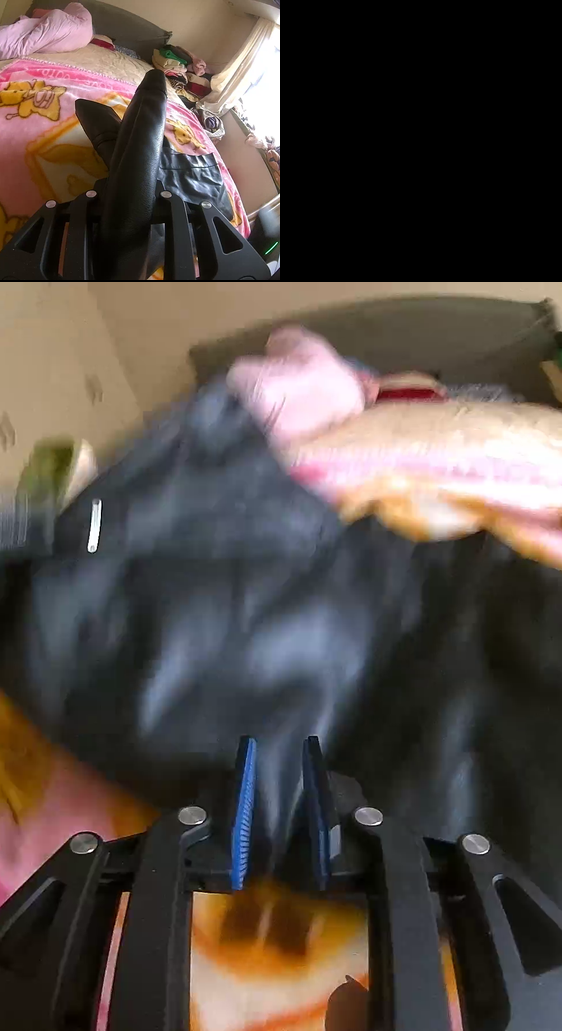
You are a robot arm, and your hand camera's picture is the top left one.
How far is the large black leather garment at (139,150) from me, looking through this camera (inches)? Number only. 3
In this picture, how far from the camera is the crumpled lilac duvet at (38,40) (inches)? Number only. 14
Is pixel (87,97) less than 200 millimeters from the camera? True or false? false
